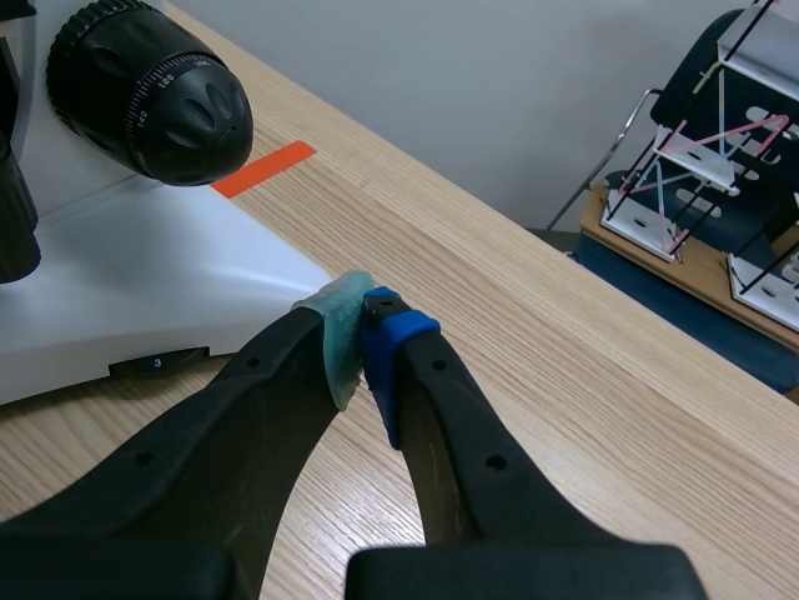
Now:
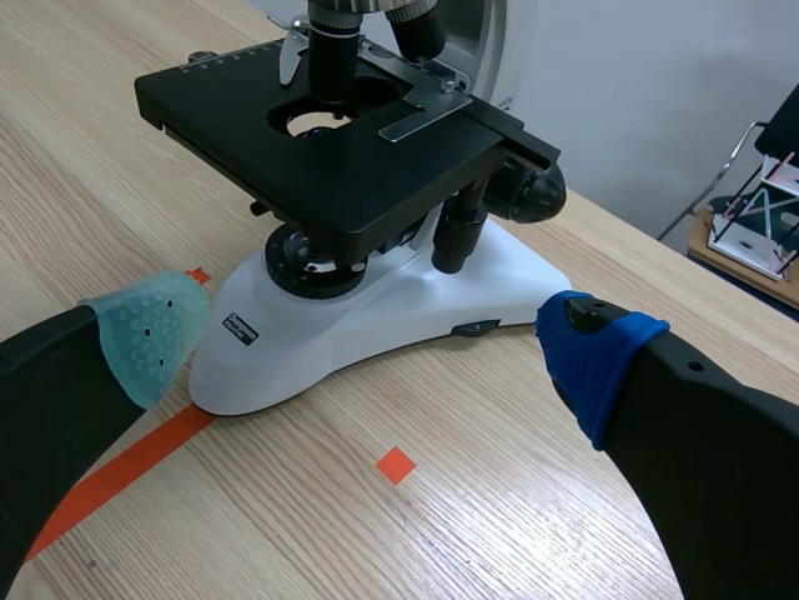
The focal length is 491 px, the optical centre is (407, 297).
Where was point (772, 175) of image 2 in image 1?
[664, 146]
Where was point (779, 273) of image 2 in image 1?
[672, 253]
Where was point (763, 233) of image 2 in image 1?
[656, 209]
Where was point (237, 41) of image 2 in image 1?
out of view
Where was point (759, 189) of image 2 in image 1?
[652, 161]
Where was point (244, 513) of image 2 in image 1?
out of view
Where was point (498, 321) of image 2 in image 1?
[206, 350]
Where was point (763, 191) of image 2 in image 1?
[656, 164]
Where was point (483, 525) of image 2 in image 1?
out of view
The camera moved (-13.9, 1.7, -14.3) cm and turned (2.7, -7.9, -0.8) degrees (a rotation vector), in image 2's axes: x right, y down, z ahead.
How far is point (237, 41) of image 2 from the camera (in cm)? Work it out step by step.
Same point in image 1: out of view, so can't triangulate
Depth ≈ 66.7 cm
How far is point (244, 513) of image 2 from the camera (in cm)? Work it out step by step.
Same point in image 1: out of view, so can't triangulate
Depth ≈ 28.4 cm
